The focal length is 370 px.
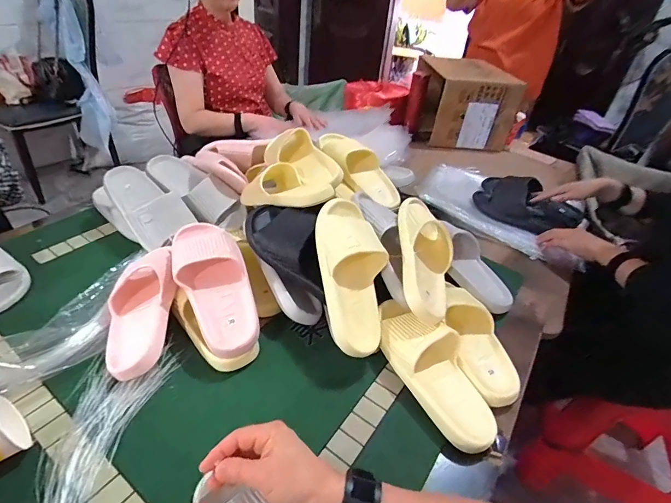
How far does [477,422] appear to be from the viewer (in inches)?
19.74

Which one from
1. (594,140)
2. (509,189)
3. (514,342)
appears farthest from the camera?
(594,140)

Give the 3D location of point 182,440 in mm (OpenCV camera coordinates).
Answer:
(-200, 249, 490)

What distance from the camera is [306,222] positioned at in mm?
645

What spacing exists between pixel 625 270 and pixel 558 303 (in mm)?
160

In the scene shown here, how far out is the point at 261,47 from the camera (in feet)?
4.59

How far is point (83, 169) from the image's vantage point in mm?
2336

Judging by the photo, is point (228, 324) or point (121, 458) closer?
point (121, 458)

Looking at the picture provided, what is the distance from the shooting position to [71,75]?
1939mm

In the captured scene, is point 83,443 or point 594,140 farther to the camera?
point 594,140

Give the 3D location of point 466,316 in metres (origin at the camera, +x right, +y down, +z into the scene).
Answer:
(0.221, 0.110, 0.632)

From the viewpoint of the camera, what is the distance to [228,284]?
1.923ft

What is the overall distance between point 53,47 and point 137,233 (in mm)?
1866

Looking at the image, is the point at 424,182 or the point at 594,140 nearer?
the point at 424,182

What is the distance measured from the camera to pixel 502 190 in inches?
39.63

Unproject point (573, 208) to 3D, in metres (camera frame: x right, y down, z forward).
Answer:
(0.650, -0.119, 1.016)

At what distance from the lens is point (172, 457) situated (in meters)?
0.47

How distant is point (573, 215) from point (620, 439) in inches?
31.62

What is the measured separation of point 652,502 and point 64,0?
295.4 centimetres

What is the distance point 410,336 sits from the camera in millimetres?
569

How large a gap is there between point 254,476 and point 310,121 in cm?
117.1

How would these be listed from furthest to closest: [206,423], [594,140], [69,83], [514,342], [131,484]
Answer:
[594,140]
[69,83]
[514,342]
[206,423]
[131,484]

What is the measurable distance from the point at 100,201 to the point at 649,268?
113.7cm
